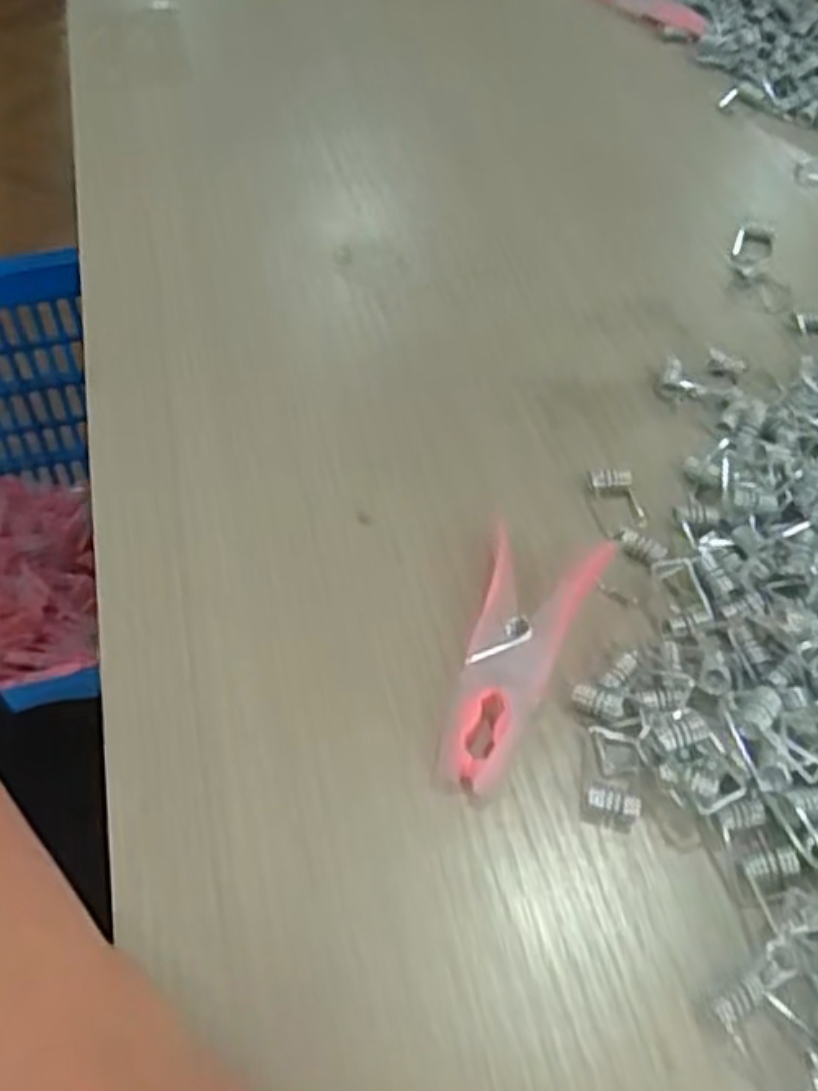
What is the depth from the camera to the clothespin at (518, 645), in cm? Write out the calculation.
Edge pixels: (602, 541), (472, 797)
True span parallel to the image plane ≈ 7.7 cm
Span in pixels = √((602 - 472)² + (797 - 541)²) = 287 px
Focal length ≈ 1000 px
Depth = focal length × true span / span in pixels = 1000 × 7.7 / 287 = 26.8 cm
